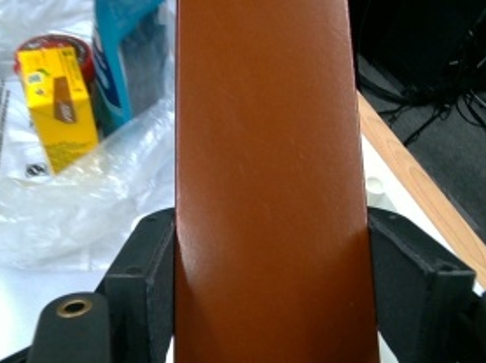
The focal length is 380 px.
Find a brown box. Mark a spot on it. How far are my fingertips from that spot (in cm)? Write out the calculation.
Where the fingertips would meet: pixel (267, 231), depth ≈ 11.2 cm
Brown box: pixel (270, 210), depth ≈ 8.8 cm
Forward = object depth - fingertip depth = 8.8 - 11.2 = -2.4 cm
Right of the fingertips ≈ -0.1 cm
Down from the fingertips ≈ -0.6 cm
Total distance = √(forward² + right² + down²) = √((-2.4)² + (-0.1)² + (-0.6)²) = 2.5 cm
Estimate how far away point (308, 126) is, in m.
0.092
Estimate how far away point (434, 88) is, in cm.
152.4
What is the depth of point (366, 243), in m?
0.087
